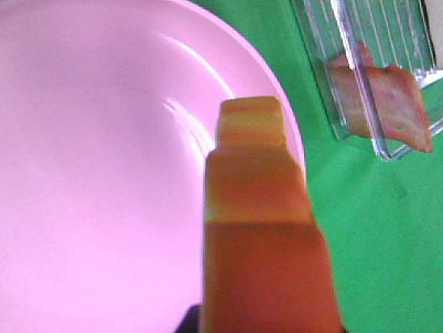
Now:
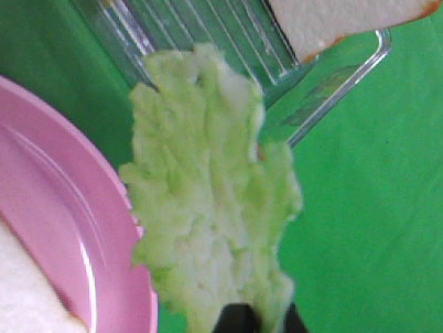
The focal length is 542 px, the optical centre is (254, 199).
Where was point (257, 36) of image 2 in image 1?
[410, 40]
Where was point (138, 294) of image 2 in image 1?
hidden
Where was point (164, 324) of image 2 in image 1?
hidden
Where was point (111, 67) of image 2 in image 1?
[302, 44]
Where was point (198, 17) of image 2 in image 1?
[372, 15]
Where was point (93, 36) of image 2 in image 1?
[295, 17]
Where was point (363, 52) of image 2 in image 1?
out of view
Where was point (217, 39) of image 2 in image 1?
[381, 36]
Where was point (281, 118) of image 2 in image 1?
hidden
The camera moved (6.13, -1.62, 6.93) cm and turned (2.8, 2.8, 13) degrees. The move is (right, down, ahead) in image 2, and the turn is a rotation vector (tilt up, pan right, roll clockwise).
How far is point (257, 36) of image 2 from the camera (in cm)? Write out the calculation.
In image 1: (410, 40)
Lens distortion: small
Without the rotation = (410, 40) rotated by (-2.8, -2.8, -13) degrees = (344, 43)
Disparity in x = 344 − 257 = 87 px
Pixels from centre = 344 − 254 = 90 px
Depth = (focal length × move right − pixels from centre × move ahead) / disparity = (542 × 6.13 − 90 × 6.93) / 87 = (3322.46 − 623.7) / 87 = 2698.76 / 87 = 31.0 cm
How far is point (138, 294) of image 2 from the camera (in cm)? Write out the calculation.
In image 1: hidden, so can't triangulate
Estimated depth ≈ 24.5 cm
